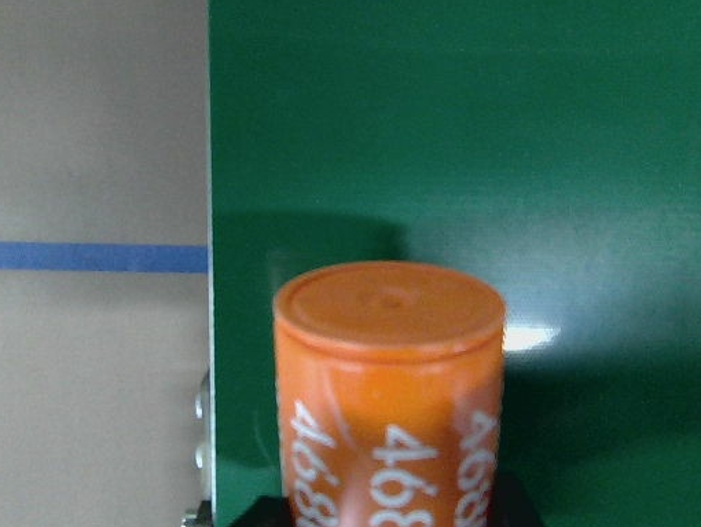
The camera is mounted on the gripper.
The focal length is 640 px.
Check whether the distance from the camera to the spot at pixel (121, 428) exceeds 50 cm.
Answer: Nope
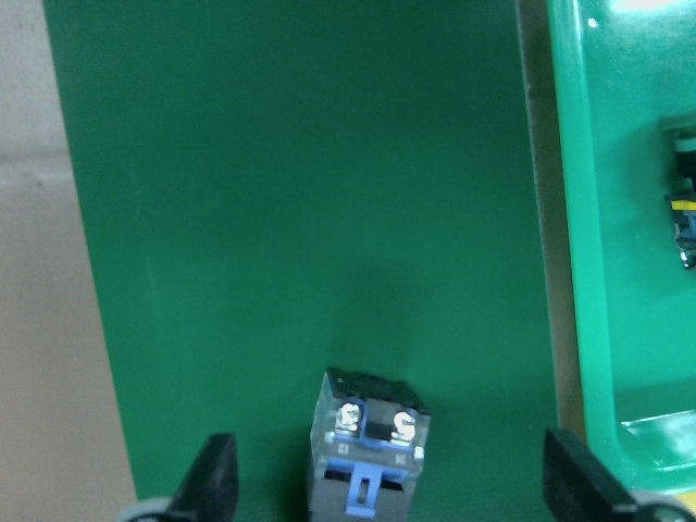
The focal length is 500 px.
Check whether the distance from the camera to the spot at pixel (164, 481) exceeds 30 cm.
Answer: Nope
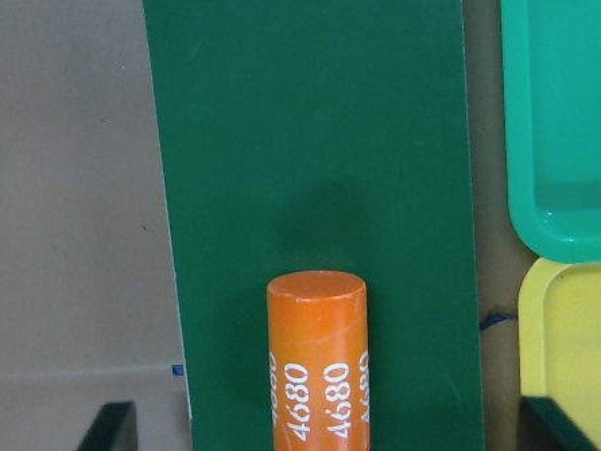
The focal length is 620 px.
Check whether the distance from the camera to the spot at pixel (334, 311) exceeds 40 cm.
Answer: Nope
